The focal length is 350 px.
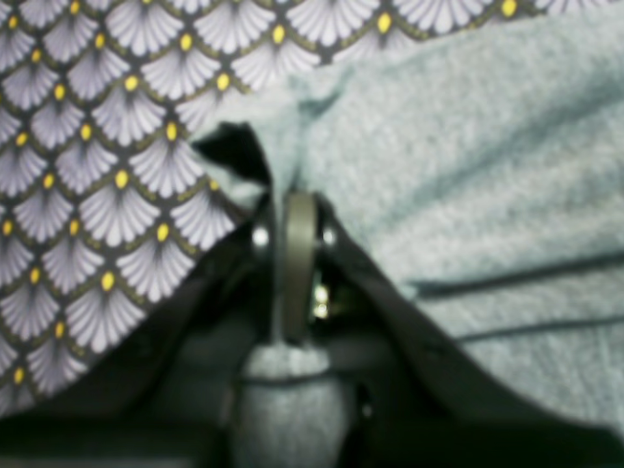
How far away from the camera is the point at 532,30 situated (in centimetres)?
11.4

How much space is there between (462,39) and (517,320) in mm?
89

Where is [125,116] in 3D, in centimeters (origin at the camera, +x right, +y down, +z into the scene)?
(-7.7, -4.8, 13.9)

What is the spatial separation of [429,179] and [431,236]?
1.8 centimetres

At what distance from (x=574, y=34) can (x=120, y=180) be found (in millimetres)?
161

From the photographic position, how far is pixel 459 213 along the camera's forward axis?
0.112m

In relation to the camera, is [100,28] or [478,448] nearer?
[478,448]

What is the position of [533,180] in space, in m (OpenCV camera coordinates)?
(0.065, -0.016, 0.110)

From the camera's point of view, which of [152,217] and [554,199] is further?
[152,217]

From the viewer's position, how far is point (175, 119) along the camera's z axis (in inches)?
5.30

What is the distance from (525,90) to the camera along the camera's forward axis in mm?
109

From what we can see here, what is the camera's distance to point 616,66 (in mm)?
104

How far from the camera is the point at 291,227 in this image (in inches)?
3.73

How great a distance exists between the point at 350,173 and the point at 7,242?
14.9 centimetres

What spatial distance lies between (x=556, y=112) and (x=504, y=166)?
0.020 metres

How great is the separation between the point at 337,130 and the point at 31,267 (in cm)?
13.7

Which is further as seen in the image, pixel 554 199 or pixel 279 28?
pixel 279 28

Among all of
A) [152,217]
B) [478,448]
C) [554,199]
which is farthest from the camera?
[152,217]

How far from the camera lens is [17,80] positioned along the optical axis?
0.502 feet

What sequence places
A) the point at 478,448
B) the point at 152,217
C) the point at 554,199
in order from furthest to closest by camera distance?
the point at 152,217 → the point at 554,199 → the point at 478,448

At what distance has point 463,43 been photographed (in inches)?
4.64

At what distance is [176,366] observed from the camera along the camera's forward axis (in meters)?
0.060

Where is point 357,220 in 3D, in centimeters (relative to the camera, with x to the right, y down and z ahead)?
(1.4, -0.4, 11.5)
